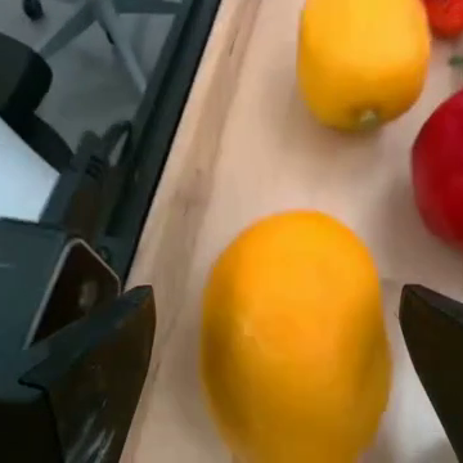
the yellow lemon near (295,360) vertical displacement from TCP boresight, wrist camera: Down by 1.1 cm.
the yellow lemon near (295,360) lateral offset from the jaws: Right by 0.3 cm.
